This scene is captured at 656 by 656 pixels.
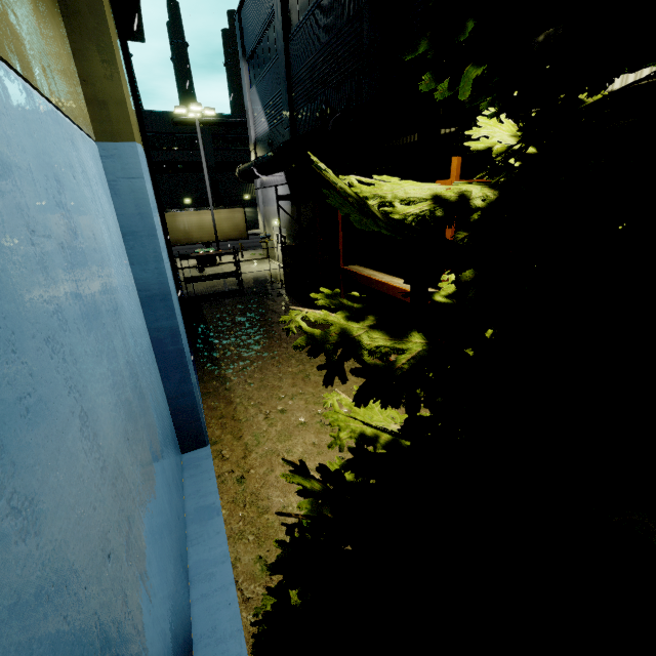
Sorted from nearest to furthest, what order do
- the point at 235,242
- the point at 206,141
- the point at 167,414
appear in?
the point at 167,414 → the point at 235,242 → the point at 206,141

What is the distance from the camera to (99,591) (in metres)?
1.57

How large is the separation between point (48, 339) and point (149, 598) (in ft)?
6.45

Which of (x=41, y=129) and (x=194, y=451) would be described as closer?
(x=41, y=129)

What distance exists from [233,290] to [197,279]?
2.19 m

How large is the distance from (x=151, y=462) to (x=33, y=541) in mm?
2372

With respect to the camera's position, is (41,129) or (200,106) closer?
(41,129)

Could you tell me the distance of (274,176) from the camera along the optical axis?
62.1 feet

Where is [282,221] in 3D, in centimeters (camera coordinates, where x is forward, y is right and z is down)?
(2083, -290, -674)

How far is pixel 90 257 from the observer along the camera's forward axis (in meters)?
2.70

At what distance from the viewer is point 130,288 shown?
437 centimetres

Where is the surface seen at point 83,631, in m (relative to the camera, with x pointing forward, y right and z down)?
(1.34, -1.00, 1.25)

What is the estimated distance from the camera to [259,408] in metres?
7.30

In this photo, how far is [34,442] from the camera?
4.22 feet

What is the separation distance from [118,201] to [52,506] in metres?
4.31

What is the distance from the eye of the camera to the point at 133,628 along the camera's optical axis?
1893 mm

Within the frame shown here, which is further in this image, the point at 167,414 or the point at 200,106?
the point at 200,106

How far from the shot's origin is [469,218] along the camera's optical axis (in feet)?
6.03

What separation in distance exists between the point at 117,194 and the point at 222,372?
17.8 feet

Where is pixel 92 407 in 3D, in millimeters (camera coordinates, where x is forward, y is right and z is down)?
(2006, -1439, 486)

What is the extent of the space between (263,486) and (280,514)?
4718 mm

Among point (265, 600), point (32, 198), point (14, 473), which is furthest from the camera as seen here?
point (265, 600)

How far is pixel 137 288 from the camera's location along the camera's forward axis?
16.0 ft
